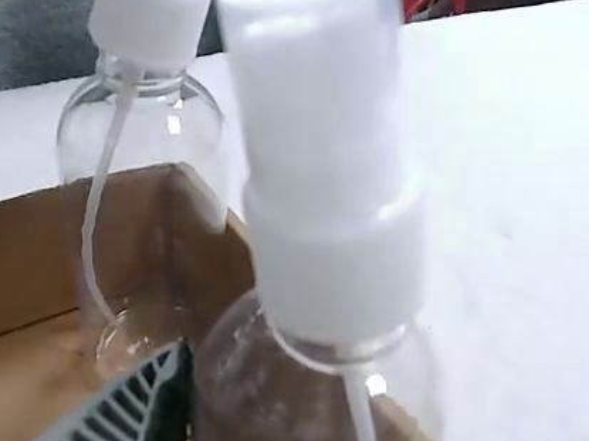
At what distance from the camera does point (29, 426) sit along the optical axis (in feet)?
0.637

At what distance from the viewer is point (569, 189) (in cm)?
30.8

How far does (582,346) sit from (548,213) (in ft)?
0.252

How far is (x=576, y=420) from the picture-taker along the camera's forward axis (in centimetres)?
20.9

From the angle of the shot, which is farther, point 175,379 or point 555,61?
point 555,61

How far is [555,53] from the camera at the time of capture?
1.364 feet

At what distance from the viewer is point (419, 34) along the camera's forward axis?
42.5 cm

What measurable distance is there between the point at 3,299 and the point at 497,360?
0.563 ft

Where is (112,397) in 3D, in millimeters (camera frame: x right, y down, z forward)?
(-29, 28, 99)

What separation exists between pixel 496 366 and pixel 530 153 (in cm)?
14.2

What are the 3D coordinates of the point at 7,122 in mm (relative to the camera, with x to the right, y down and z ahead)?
(-147, -51, 321)

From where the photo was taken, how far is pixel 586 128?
35.1 cm

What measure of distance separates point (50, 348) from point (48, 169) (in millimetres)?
108

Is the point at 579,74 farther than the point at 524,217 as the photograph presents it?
Yes

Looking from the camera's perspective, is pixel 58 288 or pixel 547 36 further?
pixel 547 36

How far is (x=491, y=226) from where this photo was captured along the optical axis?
0.283 metres

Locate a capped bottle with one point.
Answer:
[324, 247]

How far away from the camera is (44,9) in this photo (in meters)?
0.367
